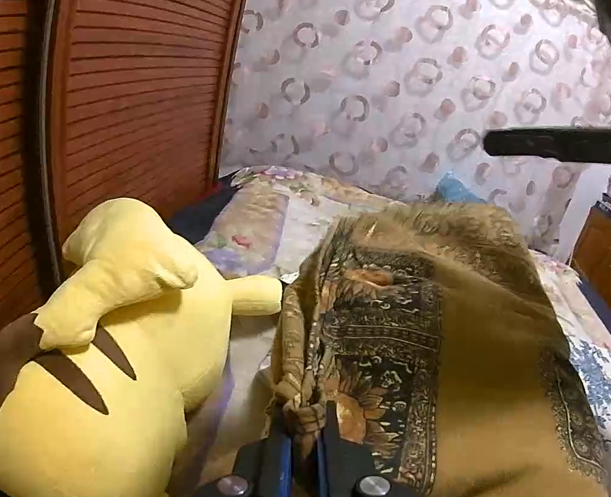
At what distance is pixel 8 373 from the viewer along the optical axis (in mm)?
206

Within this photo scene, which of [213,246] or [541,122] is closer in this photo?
[213,246]

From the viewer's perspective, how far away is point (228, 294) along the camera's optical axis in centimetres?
46.8

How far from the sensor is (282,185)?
47.82 inches

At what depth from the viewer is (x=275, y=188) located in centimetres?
117.5

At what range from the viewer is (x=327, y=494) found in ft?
0.235

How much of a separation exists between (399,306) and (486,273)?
8.8cm

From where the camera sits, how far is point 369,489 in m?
0.069

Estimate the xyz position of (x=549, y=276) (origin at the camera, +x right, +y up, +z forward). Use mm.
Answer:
(907, -68, 1179)

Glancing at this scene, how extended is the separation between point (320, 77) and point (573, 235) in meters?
1.778

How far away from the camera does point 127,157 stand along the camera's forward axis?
0.642 m

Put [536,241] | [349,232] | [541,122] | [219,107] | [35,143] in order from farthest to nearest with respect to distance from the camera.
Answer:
[536,241], [541,122], [219,107], [35,143], [349,232]

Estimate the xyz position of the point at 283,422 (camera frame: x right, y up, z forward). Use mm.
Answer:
(-6, -51, 102)

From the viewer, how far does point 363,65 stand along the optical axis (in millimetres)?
1766

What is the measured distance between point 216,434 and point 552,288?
47.38 inches

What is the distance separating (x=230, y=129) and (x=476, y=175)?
4.520ft

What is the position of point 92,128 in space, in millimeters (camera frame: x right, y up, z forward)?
(-333, 205, 509)

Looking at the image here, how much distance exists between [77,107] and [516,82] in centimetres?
201.7

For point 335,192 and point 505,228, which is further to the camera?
point 335,192

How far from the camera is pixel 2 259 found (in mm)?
391

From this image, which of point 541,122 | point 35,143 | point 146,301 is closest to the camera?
point 146,301

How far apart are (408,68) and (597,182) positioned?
134.0 cm

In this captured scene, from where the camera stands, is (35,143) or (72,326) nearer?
(72,326)
